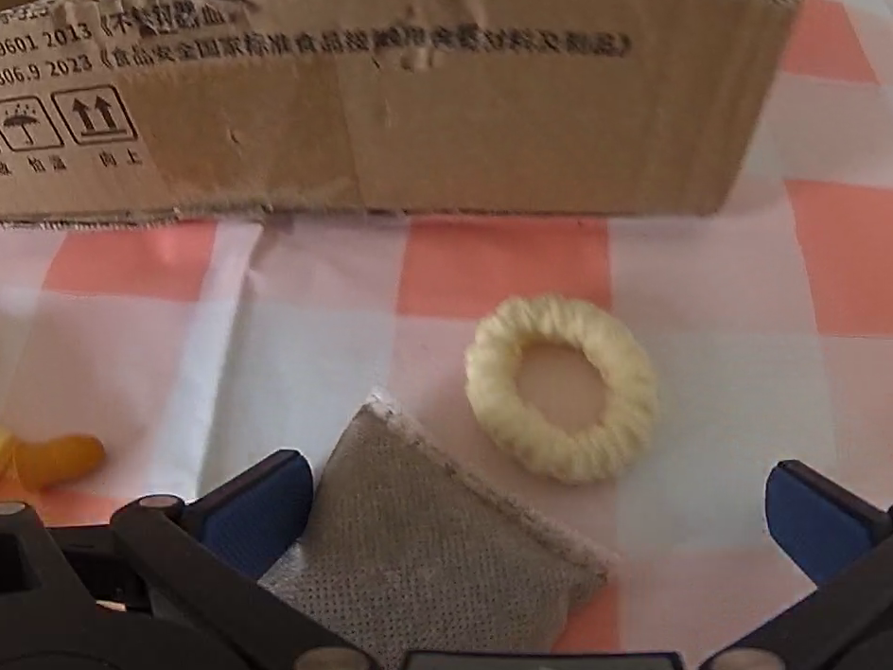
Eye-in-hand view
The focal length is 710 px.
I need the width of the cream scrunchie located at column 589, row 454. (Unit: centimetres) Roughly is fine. 5
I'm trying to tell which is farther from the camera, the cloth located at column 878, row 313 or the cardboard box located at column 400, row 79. cloth
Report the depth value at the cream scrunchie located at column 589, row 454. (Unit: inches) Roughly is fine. 6
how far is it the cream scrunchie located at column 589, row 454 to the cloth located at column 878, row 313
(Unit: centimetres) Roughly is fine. 10
